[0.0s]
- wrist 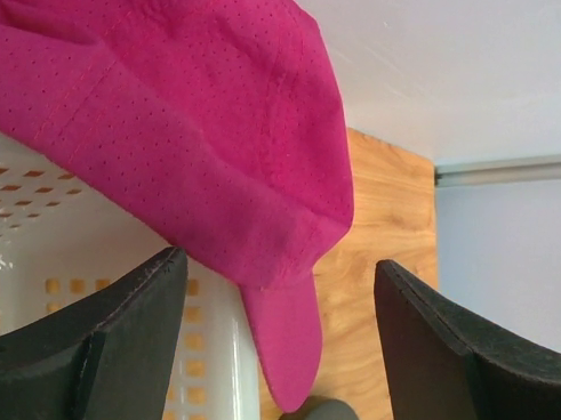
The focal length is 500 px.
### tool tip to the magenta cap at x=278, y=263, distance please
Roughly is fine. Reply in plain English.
The separation between the fingertips and the magenta cap at x=278, y=263 measures 1 inch.

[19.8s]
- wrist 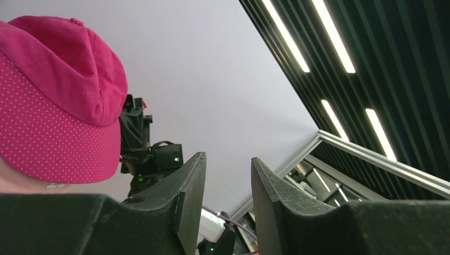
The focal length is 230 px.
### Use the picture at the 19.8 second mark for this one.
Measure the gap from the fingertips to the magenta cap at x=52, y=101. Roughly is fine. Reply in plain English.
Straight-line range from the fingertips to the magenta cap at x=52, y=101: 8 inches.

